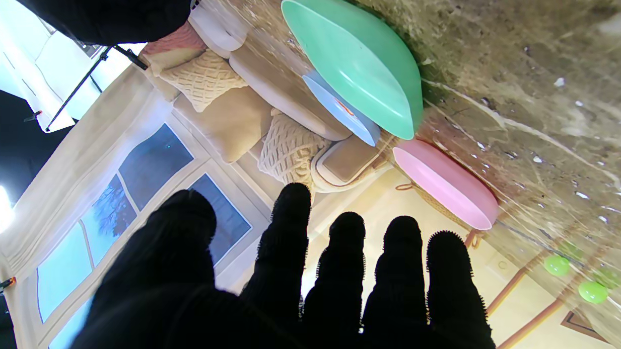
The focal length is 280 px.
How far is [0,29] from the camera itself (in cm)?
184.9

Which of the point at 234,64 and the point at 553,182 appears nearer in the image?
the point at 553,182

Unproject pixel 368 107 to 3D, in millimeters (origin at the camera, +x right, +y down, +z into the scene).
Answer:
(57, -65, 271)

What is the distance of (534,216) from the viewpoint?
0.753 feet

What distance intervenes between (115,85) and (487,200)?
1.16 metres

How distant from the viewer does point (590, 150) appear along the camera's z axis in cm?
12.3

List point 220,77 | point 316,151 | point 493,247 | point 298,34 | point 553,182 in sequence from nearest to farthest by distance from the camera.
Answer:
point 553,182 → point 298,34 → point 493,247 → point 316,151 → point 220,77

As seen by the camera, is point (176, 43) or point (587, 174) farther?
point (176, 43)

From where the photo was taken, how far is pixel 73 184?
868 mm

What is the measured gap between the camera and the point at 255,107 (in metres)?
0.81

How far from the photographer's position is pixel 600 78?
0.09 metres

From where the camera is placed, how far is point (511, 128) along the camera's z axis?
0.508 ft

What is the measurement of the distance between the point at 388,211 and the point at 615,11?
593mm

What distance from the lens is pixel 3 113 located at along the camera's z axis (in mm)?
2562

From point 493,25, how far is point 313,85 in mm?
275

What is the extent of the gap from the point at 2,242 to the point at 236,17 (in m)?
1.08

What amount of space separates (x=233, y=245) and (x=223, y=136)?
0.31 meters

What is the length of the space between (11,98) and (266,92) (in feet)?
11.00

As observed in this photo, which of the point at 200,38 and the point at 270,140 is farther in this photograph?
the point at 200,38

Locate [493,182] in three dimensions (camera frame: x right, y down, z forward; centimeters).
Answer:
(15.9, 0.7, 23.9)

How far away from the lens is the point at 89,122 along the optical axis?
93.6cm

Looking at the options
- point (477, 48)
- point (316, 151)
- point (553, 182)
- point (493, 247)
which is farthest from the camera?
point (316, 151)

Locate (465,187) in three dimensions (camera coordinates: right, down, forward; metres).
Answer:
(0.144, 0.012, 0.255)
